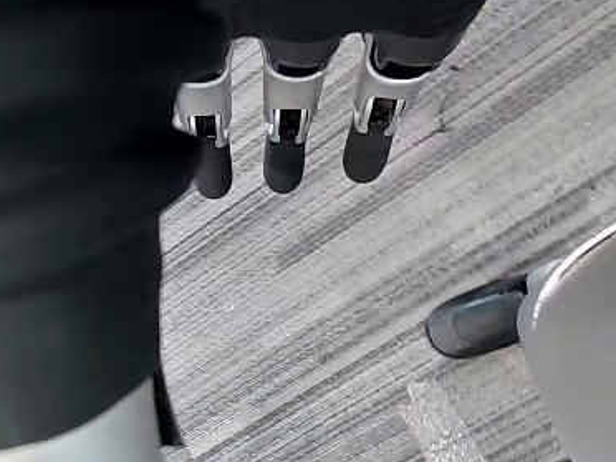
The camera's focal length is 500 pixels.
Estimate the distance from the camera to the spot at pixel (121, 365). I need it in inches. Reply in plain English.
=> About 2.5 in.
Estimate the distance from the camera to the spot at pixel (274, 365). I need it in inches. Reply in plain English.
=> About 23.6 in.
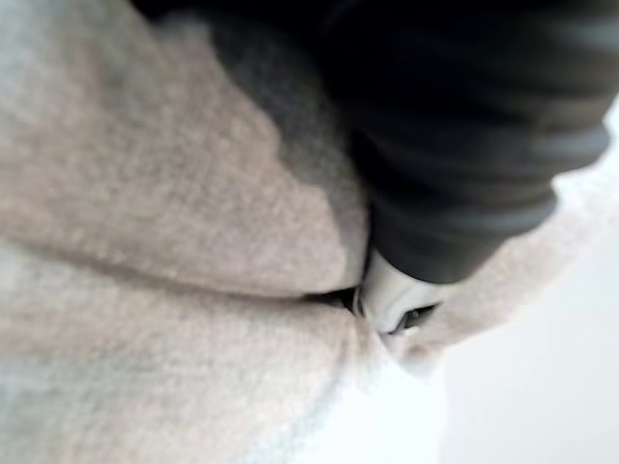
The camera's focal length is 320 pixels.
Estimate the distance from the camera to the spot at pixel (249, 152). I need it in inches. Reply in plain English.
=> About 2.7 in.
Estimate the distance from the camera to the spot at pixel (324, 242). I need it in inches. Reply in plain English.
=> About 3.2 in.
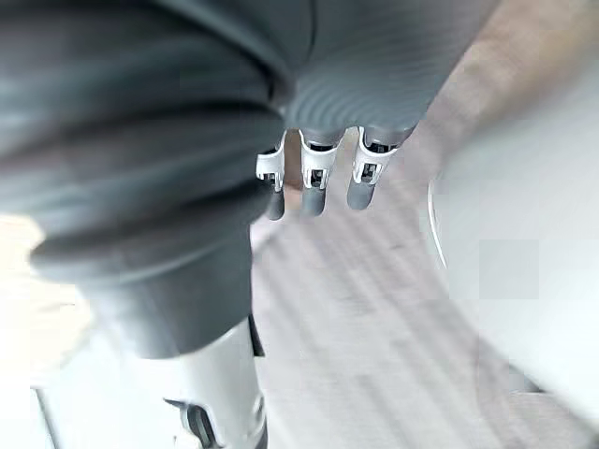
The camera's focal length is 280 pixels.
Estimate the distance from the camera to the spot at pixel (212, 409). I need it in inches. Reply in plain English.
=> About 2.8 in.
Estimate the distance from the camera to the spot at pixel (325, 390). I need it in inches. Reply in plain English.
=> About 24.7 in.
